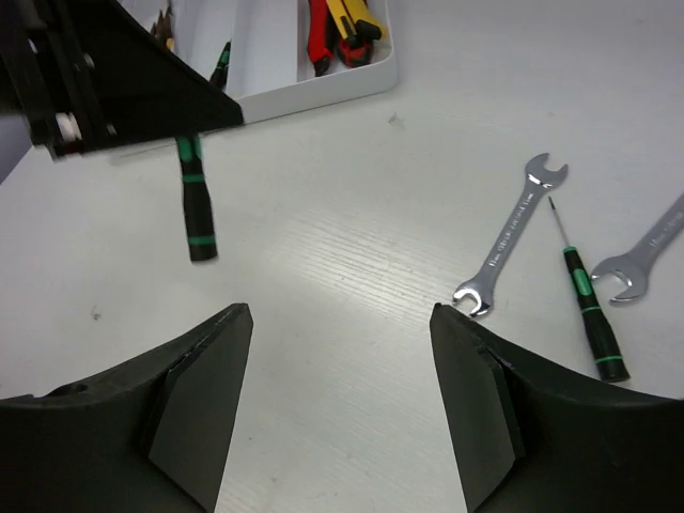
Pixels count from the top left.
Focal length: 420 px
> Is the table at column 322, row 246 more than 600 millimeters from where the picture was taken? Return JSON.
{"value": false}
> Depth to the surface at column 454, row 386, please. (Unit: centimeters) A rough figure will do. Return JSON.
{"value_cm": 12}
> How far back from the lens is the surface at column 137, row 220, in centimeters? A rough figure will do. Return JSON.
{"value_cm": 45}
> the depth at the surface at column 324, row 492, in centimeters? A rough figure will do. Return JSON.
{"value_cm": 29}
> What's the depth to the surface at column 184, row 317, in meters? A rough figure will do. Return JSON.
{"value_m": 0.39}
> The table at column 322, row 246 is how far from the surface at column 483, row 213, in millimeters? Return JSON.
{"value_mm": 140}
